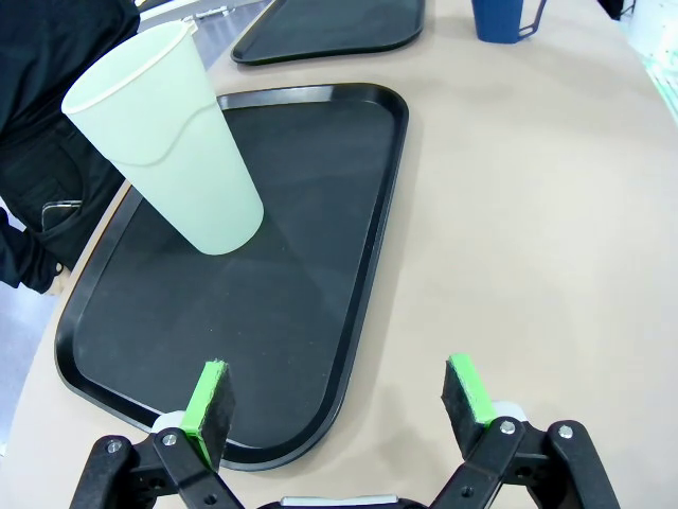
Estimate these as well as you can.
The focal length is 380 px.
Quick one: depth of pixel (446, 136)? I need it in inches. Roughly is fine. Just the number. 12
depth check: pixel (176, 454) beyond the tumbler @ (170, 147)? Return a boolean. false
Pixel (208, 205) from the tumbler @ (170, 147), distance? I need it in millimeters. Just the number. 54
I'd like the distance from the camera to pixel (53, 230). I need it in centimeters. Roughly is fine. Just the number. 40
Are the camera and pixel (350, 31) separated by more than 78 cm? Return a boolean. false
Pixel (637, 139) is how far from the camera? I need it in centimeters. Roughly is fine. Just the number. 26
